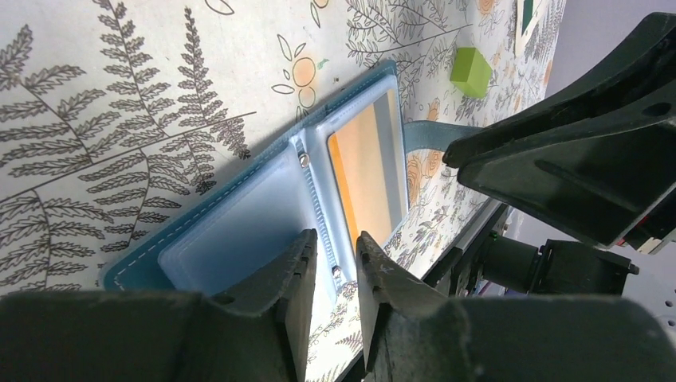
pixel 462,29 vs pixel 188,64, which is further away That would be pixel 462,29.
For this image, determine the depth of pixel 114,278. Roughly 0.093 metres.
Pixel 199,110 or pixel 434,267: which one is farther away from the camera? Pixel 434,267 is the more distant one.
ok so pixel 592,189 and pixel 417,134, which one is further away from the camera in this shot It would be pixel 417,134.
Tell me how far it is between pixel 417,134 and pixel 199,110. Approximately 0.135 metres.
